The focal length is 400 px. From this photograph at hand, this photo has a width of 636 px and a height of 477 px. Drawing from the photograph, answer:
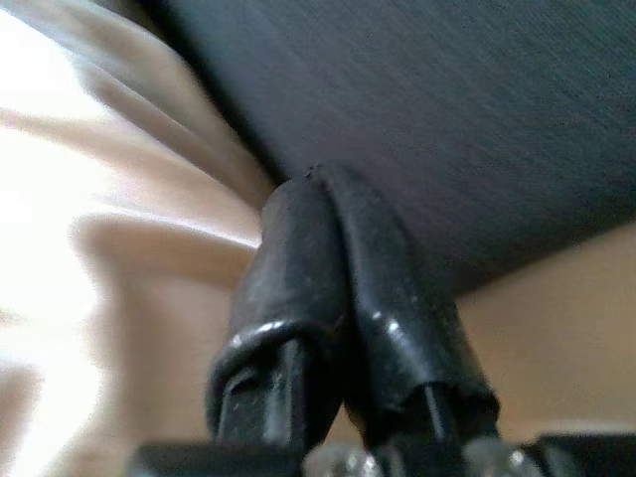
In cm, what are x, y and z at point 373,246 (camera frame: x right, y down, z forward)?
(0.8, 0.2, 6.1)

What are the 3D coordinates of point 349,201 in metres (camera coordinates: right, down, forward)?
(0.006, -0.006, 0.070)

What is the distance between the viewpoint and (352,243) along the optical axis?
0.06 metres

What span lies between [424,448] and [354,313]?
0.02 meters

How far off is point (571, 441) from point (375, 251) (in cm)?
3.5

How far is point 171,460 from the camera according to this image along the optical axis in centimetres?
4.6

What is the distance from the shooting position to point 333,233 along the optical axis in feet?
0.21

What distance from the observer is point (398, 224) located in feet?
0.22

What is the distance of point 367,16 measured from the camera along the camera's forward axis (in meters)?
0.16

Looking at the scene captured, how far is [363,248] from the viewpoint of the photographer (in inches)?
2.42

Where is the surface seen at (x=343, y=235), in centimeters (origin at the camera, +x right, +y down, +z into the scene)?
(0.4, 0.0, 6.5)

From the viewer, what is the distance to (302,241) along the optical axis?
0.06m

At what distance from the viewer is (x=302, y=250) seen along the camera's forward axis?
0.198 ft

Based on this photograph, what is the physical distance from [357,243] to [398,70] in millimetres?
125

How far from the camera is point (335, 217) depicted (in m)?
0.07
